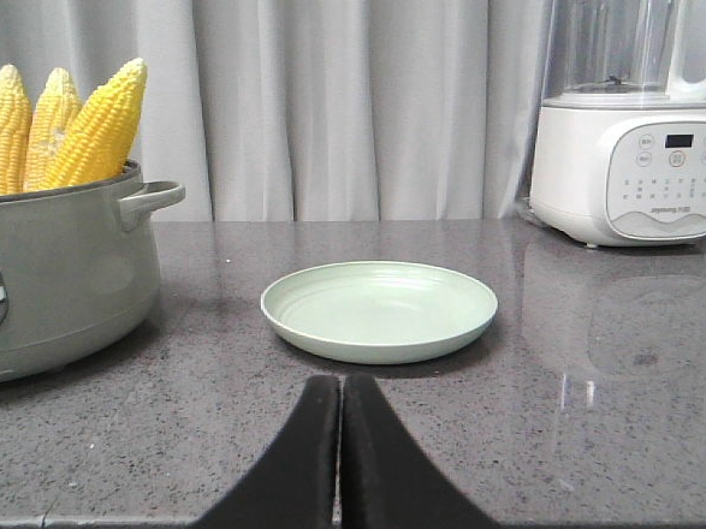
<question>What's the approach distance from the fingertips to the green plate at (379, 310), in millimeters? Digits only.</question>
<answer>375</answer>
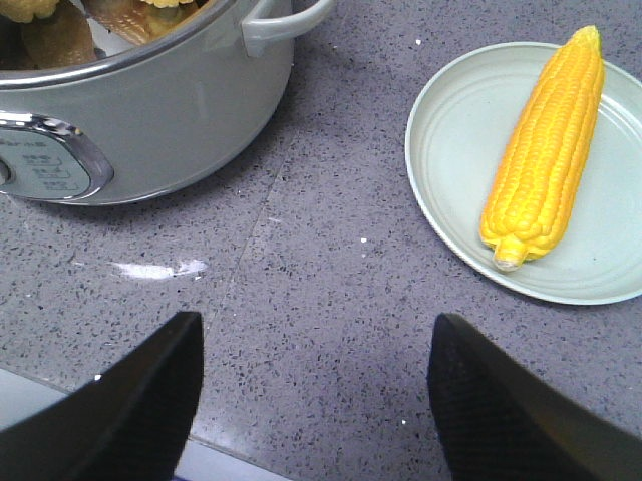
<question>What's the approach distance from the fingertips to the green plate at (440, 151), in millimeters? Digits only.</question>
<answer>247</answer>
